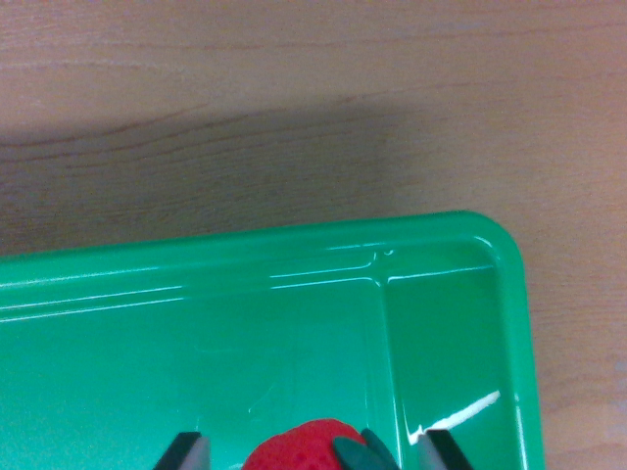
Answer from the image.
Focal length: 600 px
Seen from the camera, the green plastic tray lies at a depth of 34.5 centimeters.
